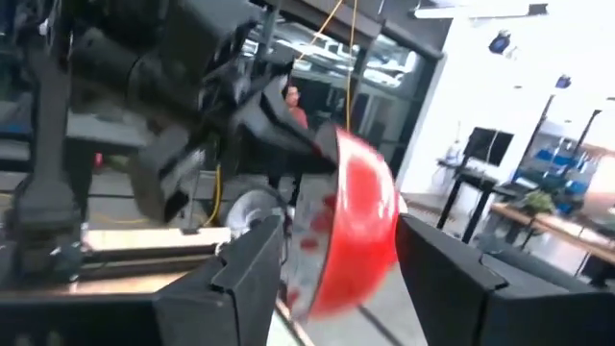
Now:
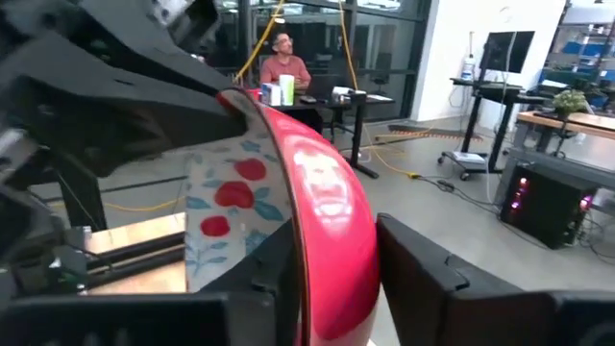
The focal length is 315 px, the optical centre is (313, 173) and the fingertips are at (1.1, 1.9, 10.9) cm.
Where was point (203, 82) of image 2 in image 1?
[303, 134]
